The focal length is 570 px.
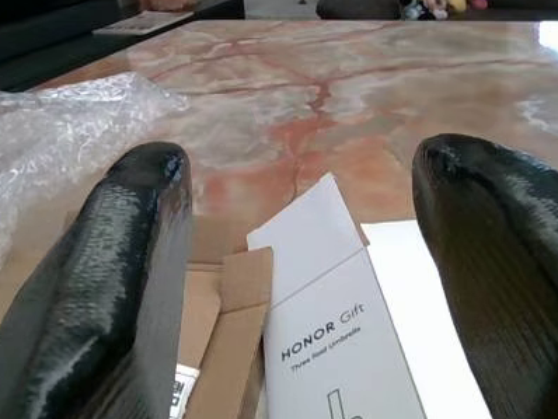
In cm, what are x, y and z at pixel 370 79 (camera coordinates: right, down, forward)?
(8.9, -12.9, 56.8)

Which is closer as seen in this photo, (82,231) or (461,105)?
(82,231)

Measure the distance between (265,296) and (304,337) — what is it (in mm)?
38

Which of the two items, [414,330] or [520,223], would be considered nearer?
[520,223]

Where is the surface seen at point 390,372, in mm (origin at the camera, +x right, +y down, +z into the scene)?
(37, 54, 192)

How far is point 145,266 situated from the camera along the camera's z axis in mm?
62

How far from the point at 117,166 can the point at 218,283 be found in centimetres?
20.3

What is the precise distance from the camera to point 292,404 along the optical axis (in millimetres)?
209

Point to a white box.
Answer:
[339,401]

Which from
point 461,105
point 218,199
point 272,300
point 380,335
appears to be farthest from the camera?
point 461,105

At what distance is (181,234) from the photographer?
9.1cm

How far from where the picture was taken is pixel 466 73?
56.7 centimetres

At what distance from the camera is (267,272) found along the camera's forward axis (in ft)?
0.900

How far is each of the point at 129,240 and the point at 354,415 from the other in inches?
5.76

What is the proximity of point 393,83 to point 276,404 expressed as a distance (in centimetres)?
40.3

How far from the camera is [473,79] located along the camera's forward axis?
1.801 ft

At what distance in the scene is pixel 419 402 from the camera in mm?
178

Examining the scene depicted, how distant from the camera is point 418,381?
7.33 inches
